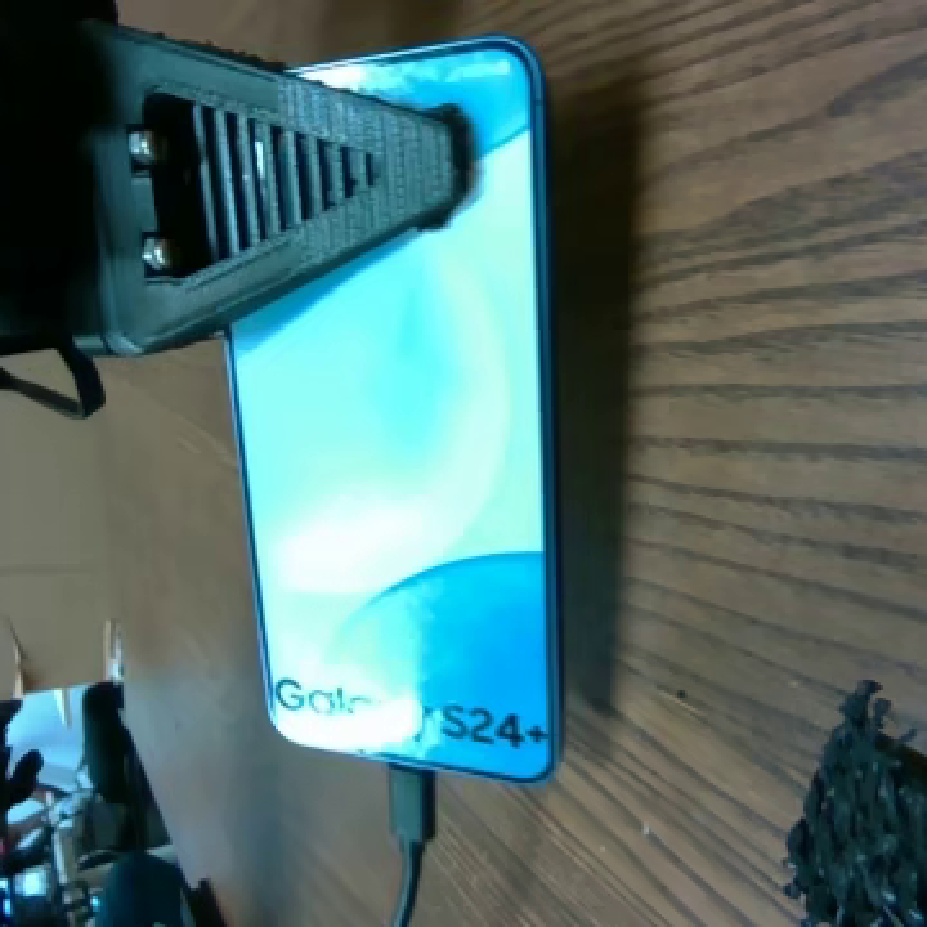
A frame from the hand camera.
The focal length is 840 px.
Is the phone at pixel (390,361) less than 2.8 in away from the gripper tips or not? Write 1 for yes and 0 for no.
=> 0
